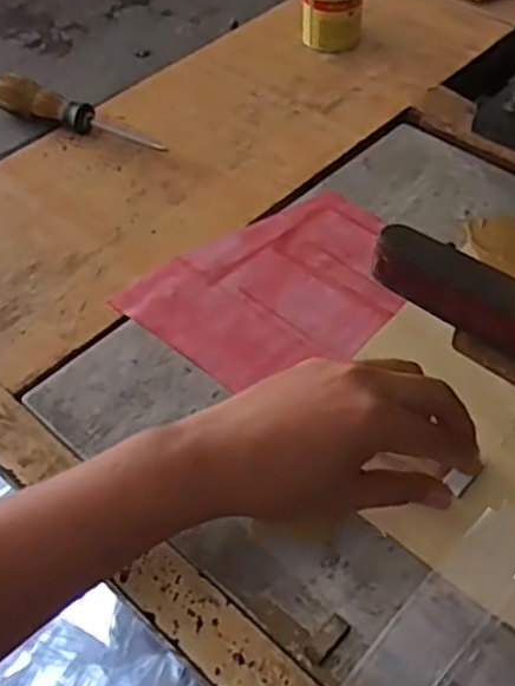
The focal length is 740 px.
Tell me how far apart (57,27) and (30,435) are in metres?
0.53

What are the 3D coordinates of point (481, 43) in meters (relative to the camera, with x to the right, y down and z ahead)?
(0.217, -0.290, 0.726)

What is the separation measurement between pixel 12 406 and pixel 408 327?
0.848 ft

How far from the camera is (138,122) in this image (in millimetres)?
667

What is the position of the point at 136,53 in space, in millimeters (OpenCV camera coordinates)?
(-122, -292, 760)

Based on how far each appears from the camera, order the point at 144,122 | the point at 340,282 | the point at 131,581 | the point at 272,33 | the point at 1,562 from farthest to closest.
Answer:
the point at 272,33
the point at 144,122
the point at 340,282
the point at 131,581
the point at 1,562

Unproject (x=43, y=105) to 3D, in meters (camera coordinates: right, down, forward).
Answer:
(-0.189, -0.209, 0.663)

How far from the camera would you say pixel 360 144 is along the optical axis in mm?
635

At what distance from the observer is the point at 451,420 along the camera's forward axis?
1.281 feet

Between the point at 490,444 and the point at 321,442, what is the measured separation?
125mm

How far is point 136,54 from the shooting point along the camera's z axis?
0.76m

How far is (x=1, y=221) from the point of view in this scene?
23.13 inches

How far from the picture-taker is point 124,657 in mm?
1092

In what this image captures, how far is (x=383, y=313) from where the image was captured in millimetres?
506

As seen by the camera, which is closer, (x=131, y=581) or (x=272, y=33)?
(x=131, y=581)

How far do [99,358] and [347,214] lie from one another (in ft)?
0.73

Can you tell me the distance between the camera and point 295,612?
37.4 centimetres

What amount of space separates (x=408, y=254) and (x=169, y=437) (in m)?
0.17

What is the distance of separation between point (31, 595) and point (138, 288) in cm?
23.4

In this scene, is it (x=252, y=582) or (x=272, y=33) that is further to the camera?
(x=272, y=33)

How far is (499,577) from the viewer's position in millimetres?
378

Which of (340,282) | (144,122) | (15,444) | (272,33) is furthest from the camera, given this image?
(272,33)

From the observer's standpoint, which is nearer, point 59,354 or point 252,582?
point 252,582
